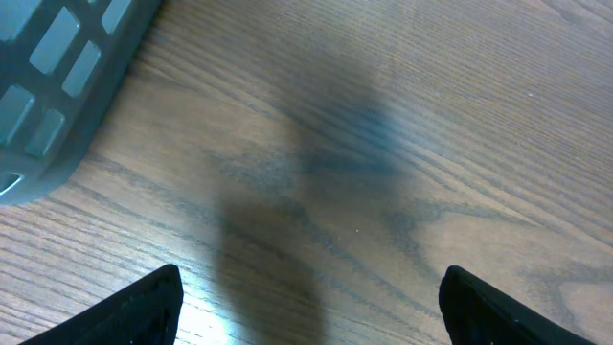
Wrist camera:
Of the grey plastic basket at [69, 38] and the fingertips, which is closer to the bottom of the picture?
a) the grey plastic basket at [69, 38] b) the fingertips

b

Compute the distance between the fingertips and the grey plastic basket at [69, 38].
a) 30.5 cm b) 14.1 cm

b

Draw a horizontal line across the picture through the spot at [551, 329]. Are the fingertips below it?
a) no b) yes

a

